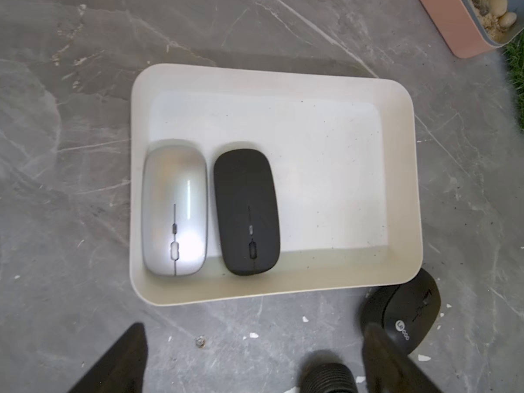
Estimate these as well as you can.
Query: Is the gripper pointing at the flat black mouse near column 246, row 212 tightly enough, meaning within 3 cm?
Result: No.
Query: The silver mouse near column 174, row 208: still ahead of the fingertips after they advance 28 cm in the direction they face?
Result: No.
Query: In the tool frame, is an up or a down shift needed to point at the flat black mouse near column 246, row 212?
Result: Down.
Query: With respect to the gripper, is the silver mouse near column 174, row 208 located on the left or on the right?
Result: Left.
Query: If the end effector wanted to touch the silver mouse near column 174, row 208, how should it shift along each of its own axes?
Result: Left: 2.5 in, down: 1.9 in, forward: 6.0 in.
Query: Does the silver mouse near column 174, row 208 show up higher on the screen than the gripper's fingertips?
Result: Yes.
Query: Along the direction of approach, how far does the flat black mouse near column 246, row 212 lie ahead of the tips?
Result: Roughly 6.4 in.
